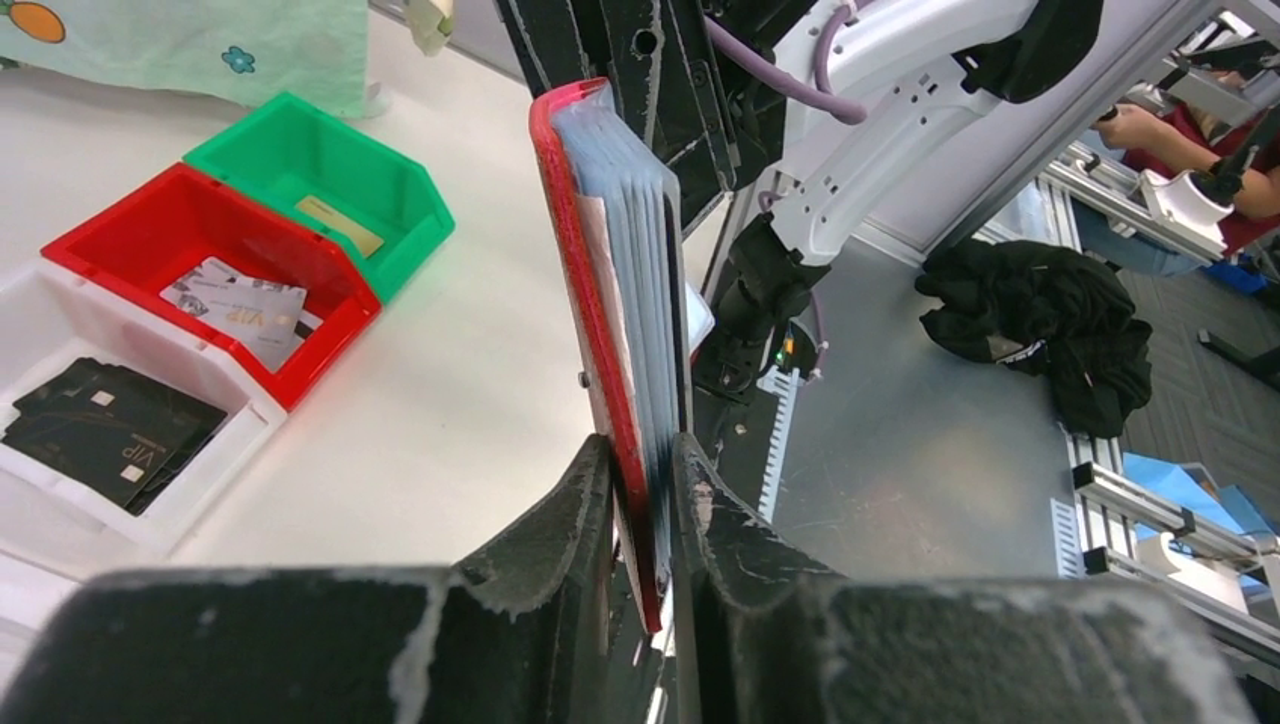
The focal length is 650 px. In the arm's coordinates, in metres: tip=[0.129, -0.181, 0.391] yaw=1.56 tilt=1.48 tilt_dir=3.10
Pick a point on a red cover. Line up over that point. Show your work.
Red cover: at (601, 358)
Going straight down, the gripper lands at: (642, 445)
Error right in the image ≈ -0.018 m
Error up in the image ≈ -0.001 m
Image right, in the arm's axes = (cos(yaw), sin(yaw)) = (cos(1.56), sin(1.56)) = (0.011, 1.000)
Image up, in the arm's axes = (-sin(yaw), cos(yaw)) = (-1.000, 0.011)
Move = error right × image right + error up × image up = -0.018 × (0.011, 1.000) + (-0.001) × (-1.000, 0.011) = (0.001, -0.018) m
Goal = tip + move = (0.129, -0.181) + (0.001, -0.018) = (0.130, -0.199) m
Distance to move = √(0.001² + (-0.018)²) = 0.018 m
Already lined up (within 0.02 m)? 0.018 < 0.02, so yes
